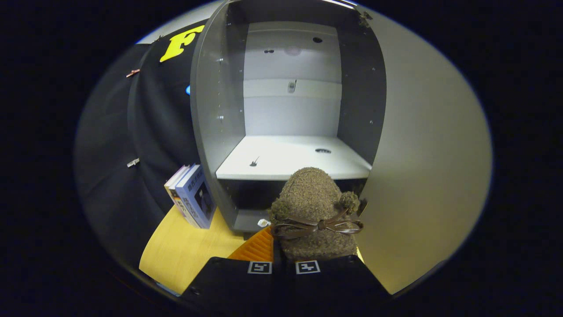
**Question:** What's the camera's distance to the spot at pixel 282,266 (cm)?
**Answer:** ~7 centimeters

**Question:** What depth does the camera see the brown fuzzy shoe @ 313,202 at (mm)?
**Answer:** ~131 millimeters

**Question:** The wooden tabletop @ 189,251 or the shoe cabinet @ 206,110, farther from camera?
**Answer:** The wooden tabletop

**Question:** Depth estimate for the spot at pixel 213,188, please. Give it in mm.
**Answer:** ~259 millimeters

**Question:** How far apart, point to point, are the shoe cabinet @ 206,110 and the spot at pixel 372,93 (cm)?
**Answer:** ~35 centimeters

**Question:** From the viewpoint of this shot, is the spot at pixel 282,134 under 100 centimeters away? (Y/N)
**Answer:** Y

